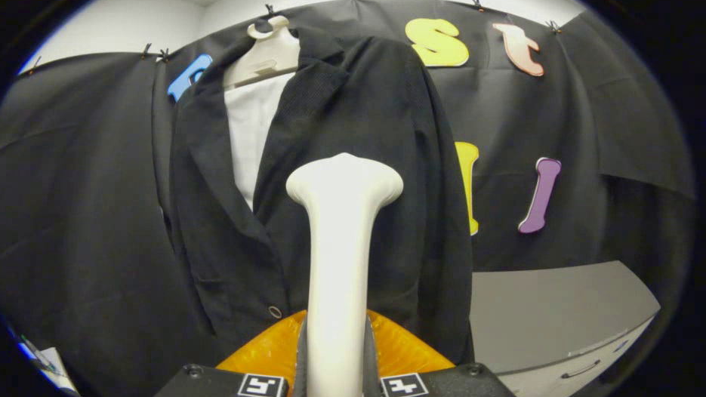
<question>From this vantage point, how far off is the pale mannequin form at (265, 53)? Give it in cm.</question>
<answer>28.1</answer>
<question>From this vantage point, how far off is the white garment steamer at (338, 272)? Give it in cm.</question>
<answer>12.3</answer>
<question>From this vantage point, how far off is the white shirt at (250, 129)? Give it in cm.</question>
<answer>28.6</answer>
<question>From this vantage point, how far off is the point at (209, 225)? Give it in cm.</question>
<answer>29.1</answer>
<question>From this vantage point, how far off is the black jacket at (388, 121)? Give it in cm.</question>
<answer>25.4</answer>
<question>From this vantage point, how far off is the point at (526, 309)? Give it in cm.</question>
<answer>29.8</answer>
